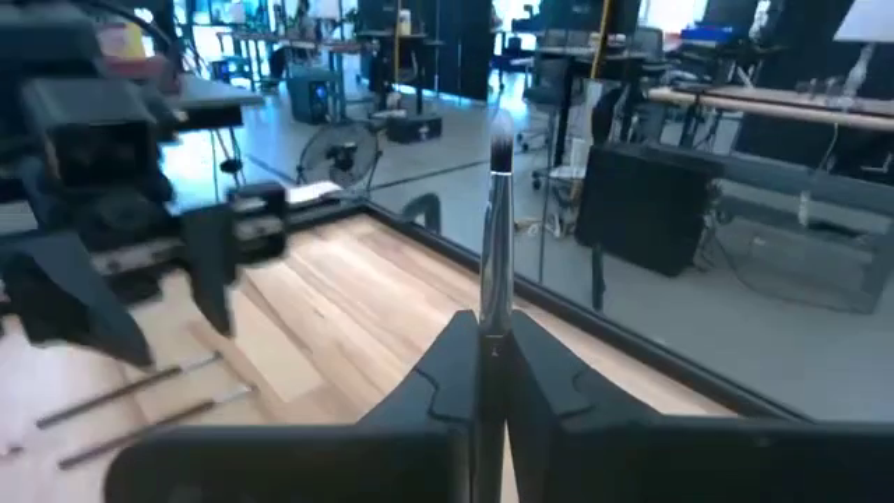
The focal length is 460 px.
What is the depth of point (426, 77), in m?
5.095
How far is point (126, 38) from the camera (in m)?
0.947
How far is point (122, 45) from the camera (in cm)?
93.3
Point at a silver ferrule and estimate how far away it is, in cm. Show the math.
Position in the image: (497, 271)
Edges: (495, 336), (499, 174)
Span in the image = √((499 − 495)² + (336 − 174)²) = 162 px
Physical span ≈ 3.3 cm
Depth = focal length × physical span / span in the image = 460 × 3.3 / 162 = 9.4 cm
